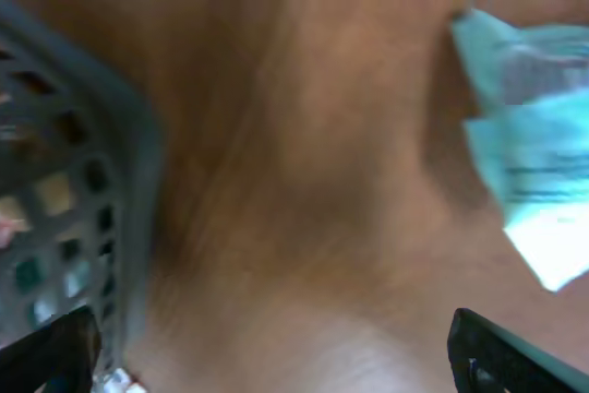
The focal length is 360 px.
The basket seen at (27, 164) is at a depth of 148 mm.
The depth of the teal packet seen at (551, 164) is 86 mm.
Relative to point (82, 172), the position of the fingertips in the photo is lower.
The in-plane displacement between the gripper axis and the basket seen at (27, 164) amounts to 104 mm left and 22 mm up.
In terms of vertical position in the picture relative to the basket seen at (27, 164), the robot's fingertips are further down.
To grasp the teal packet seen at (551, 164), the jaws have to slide right.
